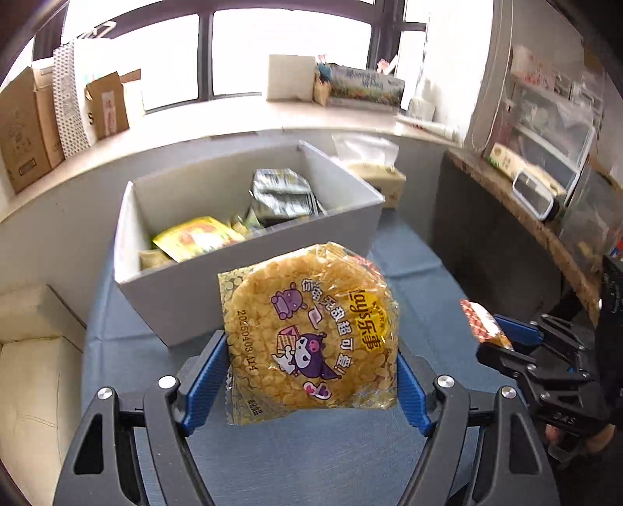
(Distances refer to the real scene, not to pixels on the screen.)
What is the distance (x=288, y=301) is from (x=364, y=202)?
0.725ft

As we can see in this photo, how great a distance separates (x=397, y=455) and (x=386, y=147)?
1.546 feet

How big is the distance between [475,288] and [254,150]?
51.85 inches

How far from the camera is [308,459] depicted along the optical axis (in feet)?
0.581

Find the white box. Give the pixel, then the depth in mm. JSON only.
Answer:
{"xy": [188, 293], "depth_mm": 199}

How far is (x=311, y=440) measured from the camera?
19.1 centimetres

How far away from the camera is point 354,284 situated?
0.101m

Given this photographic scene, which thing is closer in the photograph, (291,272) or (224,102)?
(291,272)

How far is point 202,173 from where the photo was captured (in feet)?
1.038

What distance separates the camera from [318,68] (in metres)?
0.580

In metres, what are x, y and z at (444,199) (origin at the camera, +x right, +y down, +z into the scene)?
(0.469, -0.238, 0.696)

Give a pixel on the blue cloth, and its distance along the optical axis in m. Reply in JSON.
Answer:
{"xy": [311, 459], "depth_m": 0.177}

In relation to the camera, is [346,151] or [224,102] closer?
[346,151]

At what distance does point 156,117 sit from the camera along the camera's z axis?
1.772 feet

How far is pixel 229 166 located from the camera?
0.332 metres

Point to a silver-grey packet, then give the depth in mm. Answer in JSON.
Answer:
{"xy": [284, 194], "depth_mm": 293}

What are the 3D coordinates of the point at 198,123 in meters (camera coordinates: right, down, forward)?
(-0.252, -0.338, 0.436)

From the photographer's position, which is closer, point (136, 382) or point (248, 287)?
point (248, 287)

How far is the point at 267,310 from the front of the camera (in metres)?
0.108

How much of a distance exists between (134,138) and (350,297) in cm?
60.7

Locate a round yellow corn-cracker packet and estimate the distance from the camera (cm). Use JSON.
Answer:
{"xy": [311, 331], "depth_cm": 10.1}
